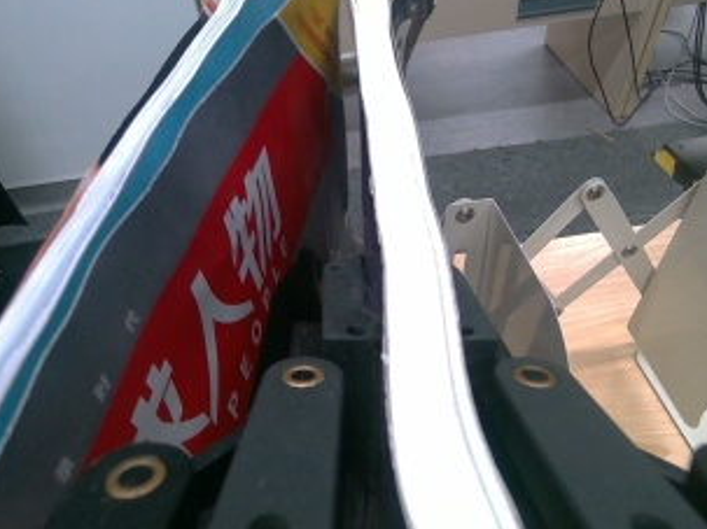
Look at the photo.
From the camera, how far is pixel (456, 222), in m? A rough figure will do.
0.26 m
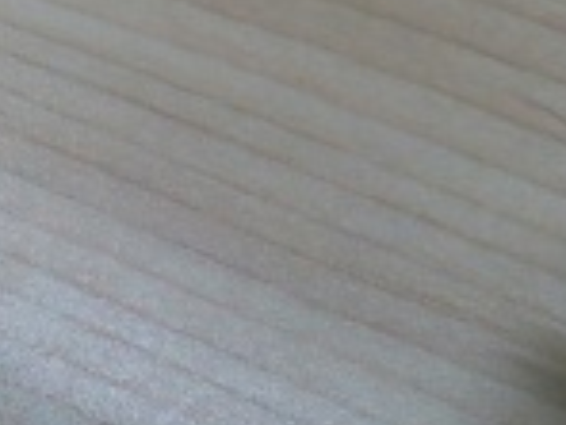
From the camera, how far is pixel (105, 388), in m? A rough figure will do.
0.10 m
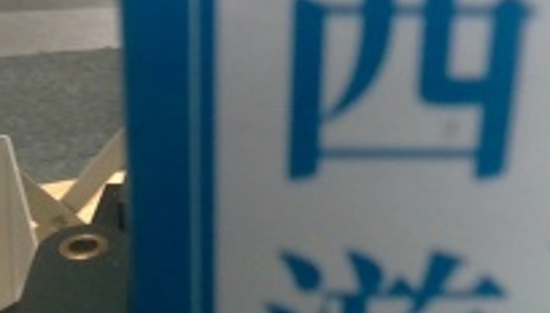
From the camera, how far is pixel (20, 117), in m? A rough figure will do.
1.30 m
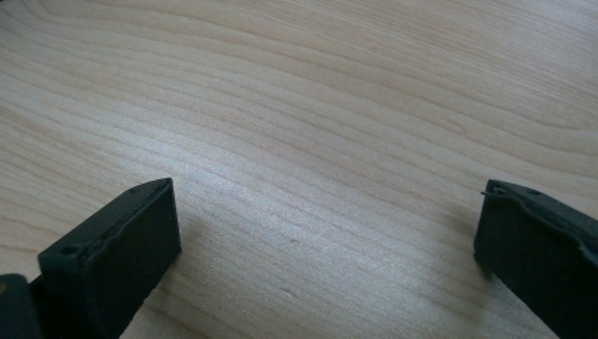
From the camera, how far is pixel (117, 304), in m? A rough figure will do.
0.06 m
